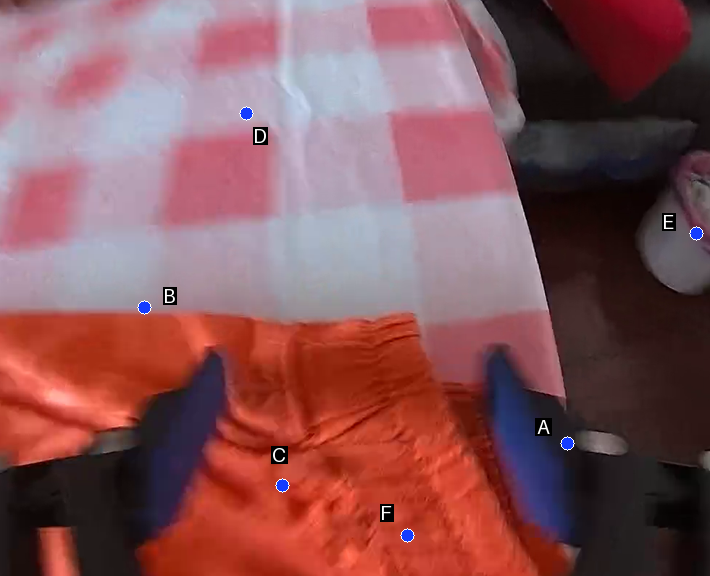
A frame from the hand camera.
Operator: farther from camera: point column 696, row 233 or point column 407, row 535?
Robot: Point column 696, row 233.
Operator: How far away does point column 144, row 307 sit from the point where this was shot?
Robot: 17.6 cm.
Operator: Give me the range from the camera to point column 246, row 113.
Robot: 21.6 cm.
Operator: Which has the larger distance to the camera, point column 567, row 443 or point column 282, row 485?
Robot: Point column 282, row 485.
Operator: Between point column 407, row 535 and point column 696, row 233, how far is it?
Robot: 80.9 cm.
